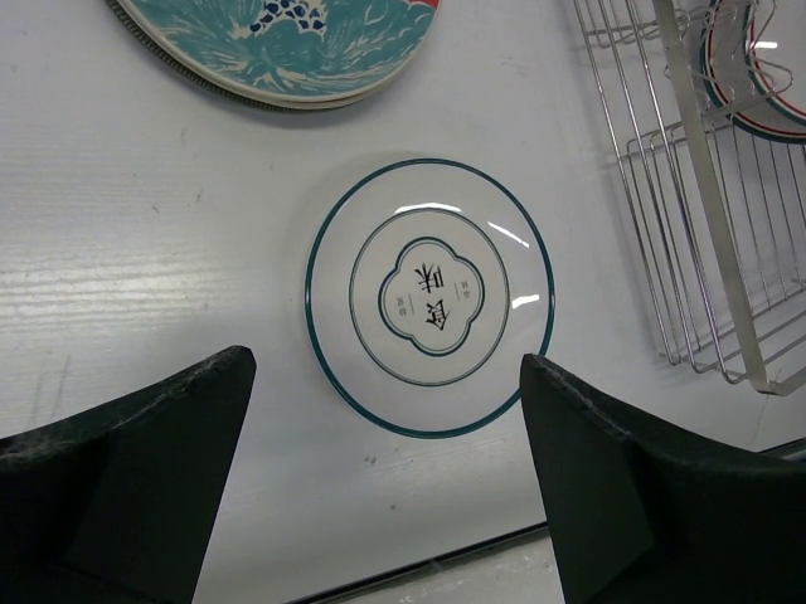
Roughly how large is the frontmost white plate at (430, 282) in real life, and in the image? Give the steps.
Real span ≈ 20.6 cm
Edges: (430, 159), (430, 437)
Span in pixels = 437 − 159 = 278 px
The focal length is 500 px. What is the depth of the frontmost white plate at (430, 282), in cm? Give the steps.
Distance = focal length × real span / span in pixels = 500 × 20.6 / 278 = 37.1 cm
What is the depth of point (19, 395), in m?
0.268
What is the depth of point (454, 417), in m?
0.370
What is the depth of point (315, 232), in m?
0.337
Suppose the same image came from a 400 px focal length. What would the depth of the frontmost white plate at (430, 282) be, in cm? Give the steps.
Distance = focal length × real span / span in pixels = 400 × 20.6 / 278 = 29.6 cm
